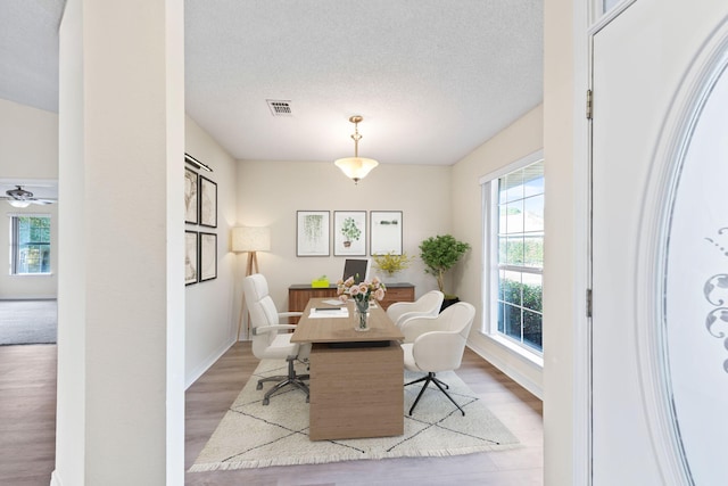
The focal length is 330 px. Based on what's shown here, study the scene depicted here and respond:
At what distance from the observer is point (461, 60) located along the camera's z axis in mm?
2260

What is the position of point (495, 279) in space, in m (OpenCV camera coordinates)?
(1.62, 0.45, 4.09)

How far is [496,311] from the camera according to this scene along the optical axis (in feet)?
13.4

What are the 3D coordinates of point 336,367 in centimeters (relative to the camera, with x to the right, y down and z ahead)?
(-19, 85, 226)

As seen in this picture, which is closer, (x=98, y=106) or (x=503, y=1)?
(x=98, y=106)

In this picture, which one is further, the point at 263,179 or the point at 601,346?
the point at 263,179

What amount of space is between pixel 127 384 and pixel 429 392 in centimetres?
255

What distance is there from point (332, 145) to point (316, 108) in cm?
110

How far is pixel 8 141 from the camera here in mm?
3055

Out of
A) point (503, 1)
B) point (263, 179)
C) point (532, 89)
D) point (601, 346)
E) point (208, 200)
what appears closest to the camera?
point (601, 346)

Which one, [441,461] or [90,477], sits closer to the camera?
[90,477]

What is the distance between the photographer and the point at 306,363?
373 centimetres

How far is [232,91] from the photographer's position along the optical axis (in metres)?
2.72

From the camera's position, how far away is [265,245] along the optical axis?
456cm

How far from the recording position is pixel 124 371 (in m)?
1.08

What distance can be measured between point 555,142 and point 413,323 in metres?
2.24

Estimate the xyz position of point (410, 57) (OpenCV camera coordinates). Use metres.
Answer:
(0.31, -1.24, 2.22)

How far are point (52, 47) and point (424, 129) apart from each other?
3023mm

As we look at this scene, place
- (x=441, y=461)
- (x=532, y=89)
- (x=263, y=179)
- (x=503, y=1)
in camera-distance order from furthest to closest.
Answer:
(x=263, y=179) > (x=532, y=89) > (x=441, y=461) > (x=503, y=1)

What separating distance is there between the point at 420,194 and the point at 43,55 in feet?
14.0

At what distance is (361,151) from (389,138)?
67cm

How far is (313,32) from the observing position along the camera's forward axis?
6.47ft

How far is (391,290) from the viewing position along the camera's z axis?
466 cm
